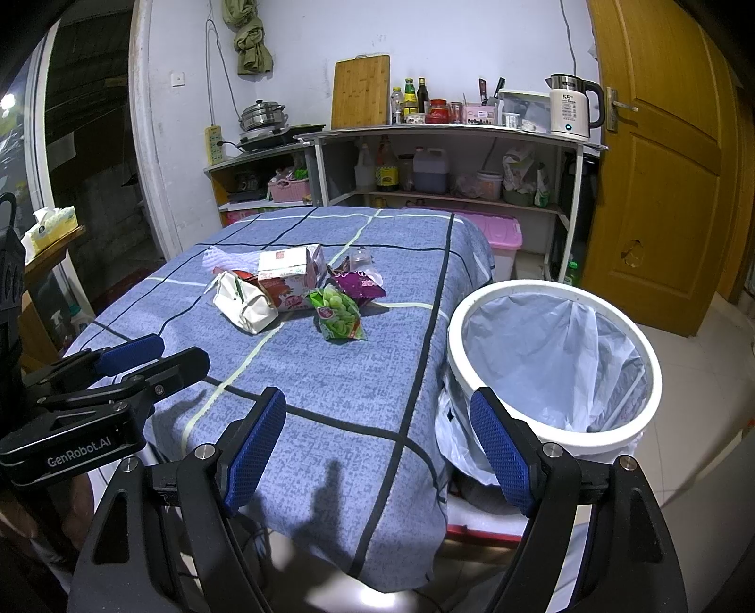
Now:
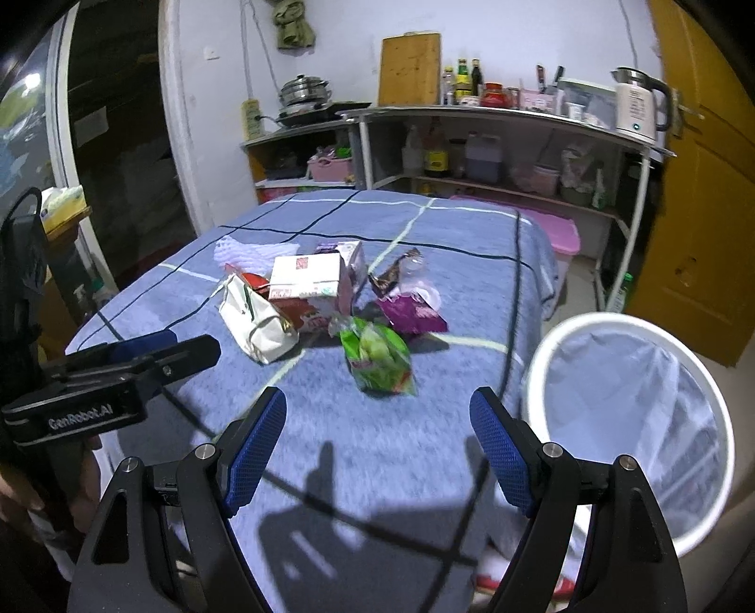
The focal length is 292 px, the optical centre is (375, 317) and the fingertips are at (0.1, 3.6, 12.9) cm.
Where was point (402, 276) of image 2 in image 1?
[352, 266]
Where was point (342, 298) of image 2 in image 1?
[309, 279]
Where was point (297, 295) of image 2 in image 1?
[278, 275]
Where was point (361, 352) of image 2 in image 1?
[324, 302]
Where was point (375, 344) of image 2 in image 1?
[333, 297]
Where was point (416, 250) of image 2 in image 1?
[363, 248]
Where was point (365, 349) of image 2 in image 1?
[326, 299]
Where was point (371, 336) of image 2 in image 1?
[330, 292]
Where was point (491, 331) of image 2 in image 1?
[421, 297]
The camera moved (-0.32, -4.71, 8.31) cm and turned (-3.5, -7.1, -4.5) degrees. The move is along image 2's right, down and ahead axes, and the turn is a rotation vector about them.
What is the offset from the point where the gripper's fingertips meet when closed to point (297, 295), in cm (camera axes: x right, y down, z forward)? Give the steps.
Same point in image 1: (278, 275)
Lens distortion: small
With the camera's turn undone = (278, 275) rotated by (3.5, 7.1, 4.5) degrees = (320, 252)
Shift in y = 252 - 295 = -43 px
Pixels from centre = 252 - 317 = -65 px
Depth = (focal length * move down - pixels from centre * move ahead) / shift = (292 * (-4.71) - (-65) * 8.31) / (-43) = (-1375.32 - (-540.15)) / (-43) = -835.17 / (-43) = 19.4 cm
Right of the camera = (x - centre x) * depth / focal length = (297 - 375) * 19.4 / 292 = -5.2 cm
Down from the camera = (y - centre y) * depth / focal length = (295 - 317) * 19.4 / 292 = -1.5 cm
From the fingertips = (right, down, depth) - fingertips = (-5.2, -1.5, 19.4) - (0.1, 3.6, 12.9) = (-5.3, -5.1, 6.5) cm
Would closing now pinch that exact spot? no
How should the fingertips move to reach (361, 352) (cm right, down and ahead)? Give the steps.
Same point in image 1: (324, 302)
Lens distortion: small
With the camera's turn undone = (324, 302) rotated by (3.5, 7.1, 4.5) degrees = (362, 282)
Shift in y = 282 - 352 = -70 px
Pixels from centre = 282 - 317 = -35 px
Depth = (focal length * move down - pixels from centre * move ahead) / shift = (292 * (-4.71) - (-35) * 8.31) / (-70) = (-1375.32 - (-290.85)) / (-70) = -1084.47 / (-70) = 15.5 cm
Right of the camera = (x - centre x) * depth / focal length = (361 - 375) * 15.5 / 292 = -0.7 cm
Down from the camera = (y - centre y) * depth / focal length = (352 - 317) * 15.5 / 292 = 1.9 cm
From the fingertips = (right, down, depth) - fingertips = (-0.7, 1.9, 15.5) - (0.1, 3.6, 12.9) = (-0.8, -1.7, 2.6) cm
Would closing now pinch that exact spot? no
